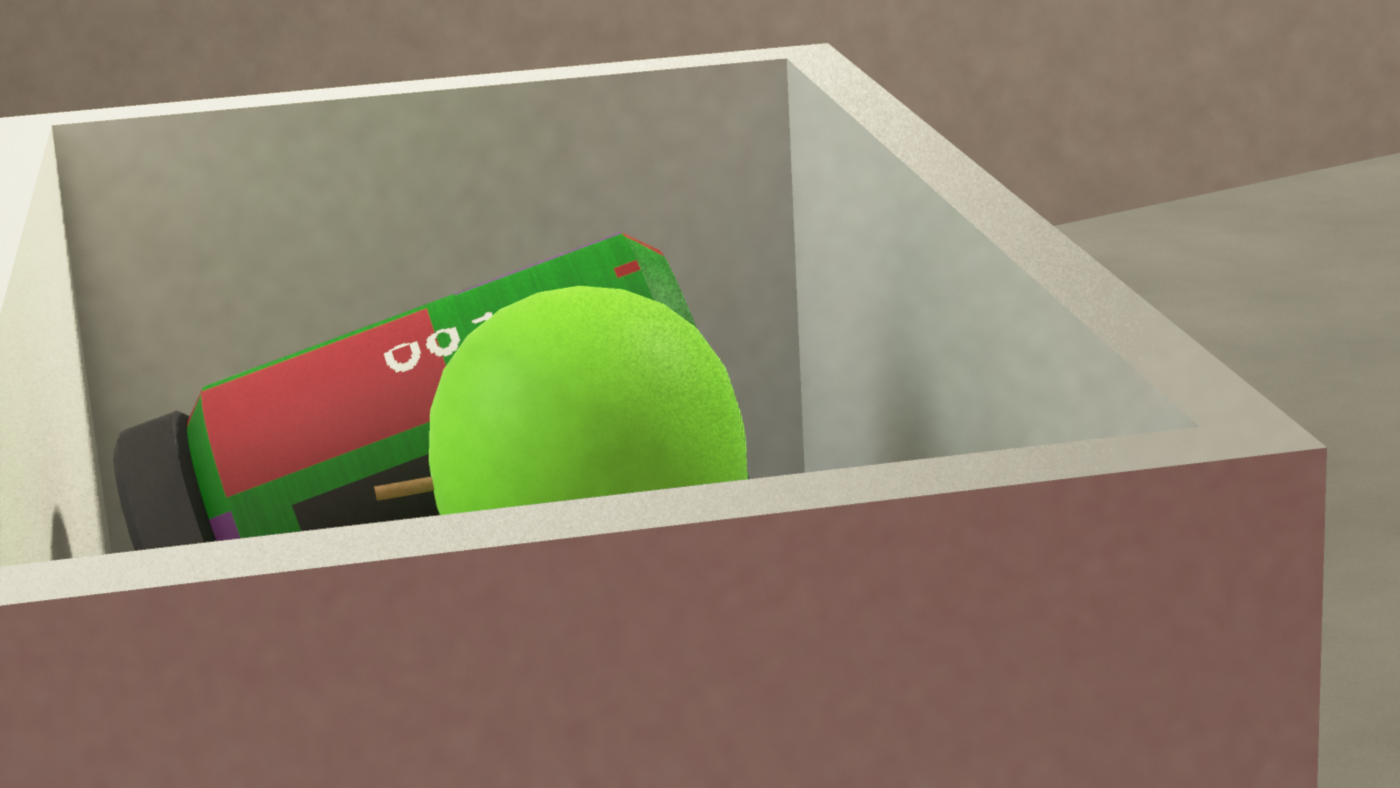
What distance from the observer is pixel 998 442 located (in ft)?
1.514

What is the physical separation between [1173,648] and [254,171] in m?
0.311

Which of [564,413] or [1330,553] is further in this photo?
[1330,553]

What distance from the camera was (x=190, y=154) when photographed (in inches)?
23.34

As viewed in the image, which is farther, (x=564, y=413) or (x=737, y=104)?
(x=737, y=104)

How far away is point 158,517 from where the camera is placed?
477 millimetres

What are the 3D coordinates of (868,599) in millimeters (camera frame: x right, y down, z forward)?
(23, 28, 341)

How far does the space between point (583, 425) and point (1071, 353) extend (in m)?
0.081

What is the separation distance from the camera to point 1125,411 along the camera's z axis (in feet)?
1.273

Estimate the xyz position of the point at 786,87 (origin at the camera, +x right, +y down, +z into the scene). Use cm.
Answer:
(2.1, -7.4, 61.4)

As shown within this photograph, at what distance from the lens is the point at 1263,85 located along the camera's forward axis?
368.2cm

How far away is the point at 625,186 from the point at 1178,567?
11.38 inches

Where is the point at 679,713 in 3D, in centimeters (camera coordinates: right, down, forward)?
(-0.3, 4.3, 34.1)

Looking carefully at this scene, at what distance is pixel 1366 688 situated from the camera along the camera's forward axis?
0.543 meters

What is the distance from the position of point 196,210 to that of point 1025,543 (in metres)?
0.309

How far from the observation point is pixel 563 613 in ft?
1.094

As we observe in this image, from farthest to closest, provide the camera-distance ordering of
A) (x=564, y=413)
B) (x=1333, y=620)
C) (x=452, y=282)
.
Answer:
(x=452, y=282) > (x=1333, y=620) > (x=564, y=413)

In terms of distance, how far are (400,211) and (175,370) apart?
66mm

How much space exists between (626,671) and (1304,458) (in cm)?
9.7

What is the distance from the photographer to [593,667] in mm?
337

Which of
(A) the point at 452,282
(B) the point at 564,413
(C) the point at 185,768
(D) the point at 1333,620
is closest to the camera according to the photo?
(C) the point at 185,768

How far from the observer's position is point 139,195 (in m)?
0.594
